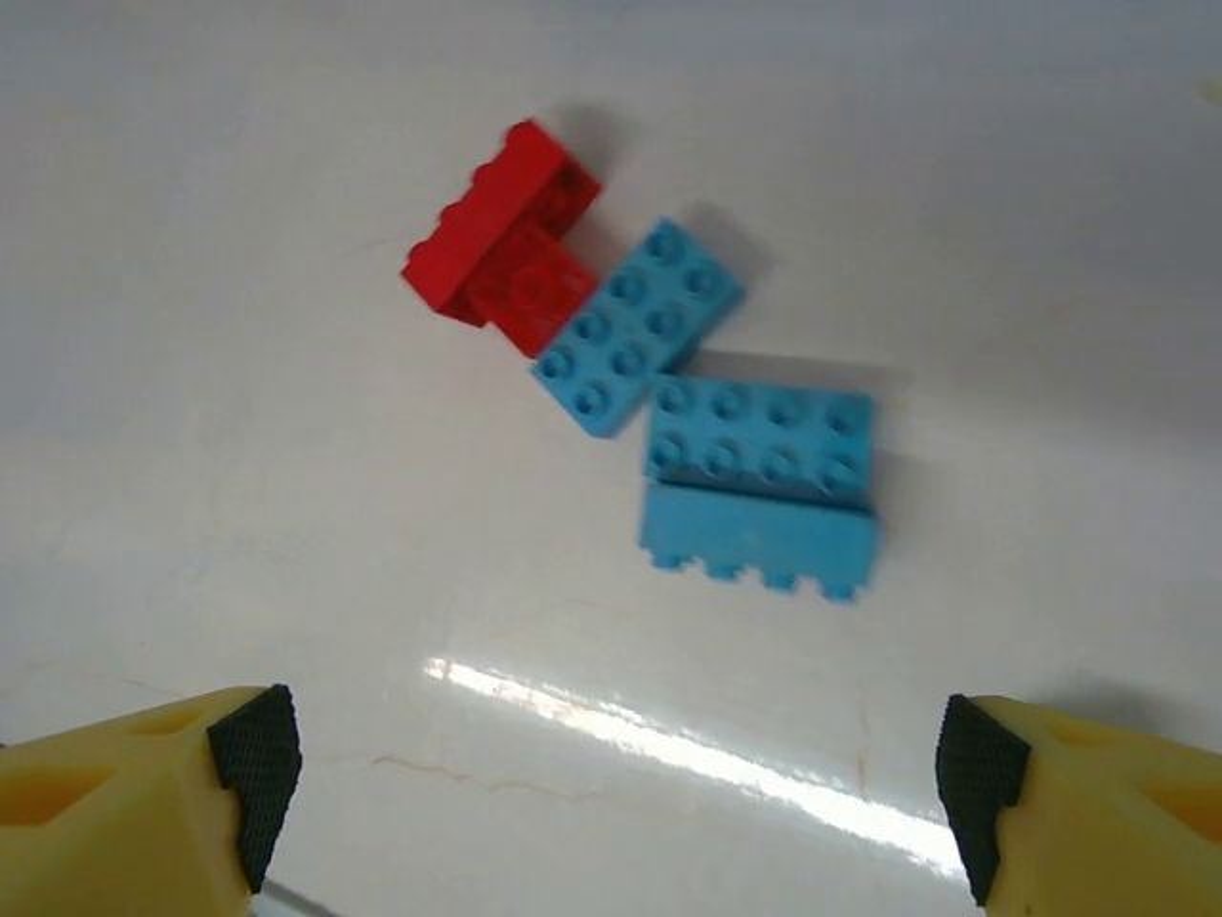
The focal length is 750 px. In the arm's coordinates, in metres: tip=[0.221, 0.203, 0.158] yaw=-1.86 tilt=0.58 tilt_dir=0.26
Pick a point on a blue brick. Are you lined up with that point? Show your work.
Blue brick: pixel (722, 530)
Spot straight below the gripper: (755, 590)
Gap right in the picture ~ -0.009 m
Gap up in the picture ~ 0.016 m
Picture right, in the arm's axes = (cos(yaw), sin(yaw)) = (cos(-1.86), sin(-1.86)) = (-0.285, -0.958)
Picture up, in the arm's axes = (-sin(yaw), cos(yaw)) = (0.958, -0.285)
Move = gap right * picture right + gap up * picture up = -0.009 * (-0.285, -0.958) + 0.016 * (0.958, -0.285) = (0.018, 0.004) m
Goal = tip + move = (0.221, 0.203) + (0.018, 0.004) = (0.239, 0.207) m
Length of the move = sqrt(0.018**2 + 0.004**2) = 0.018 m
Lined up (within 0.02 m)? 0.018 < 0.02, so yes
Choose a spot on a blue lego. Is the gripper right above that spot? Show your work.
Blue lego: pixel (642, 323)
Spot straight below the gripper: (755, 590)
Gap right in the picture ~ -0.034 m
Gap up in the picture ~ 0.075 m
Picture right, in the arm's axes = (cos(yaw), sin(yaw)) = (cos(-1.86), sin(-1.86)) = (-0.285, -0.958)
Picture up, in the arm's axes = (-sin(yaw), cos(yaw)) = (0.958, -0.285)
Move = gap right * picture right + gap up * picture up = -0.034 * (-0.285, -0.958) + 0.075 * (0.958, -0.285) = (0.082, 0.011) m
Goal = tip + move = (0.221, 0.203) + (0.082, 0.011) = (0.303, 0.214) m
Length of the move = sqrt(0.082**2 + 0.011**2) = 0.083 m
Lined up (within 0.02 m)? 0.083 >= 0.02, so no
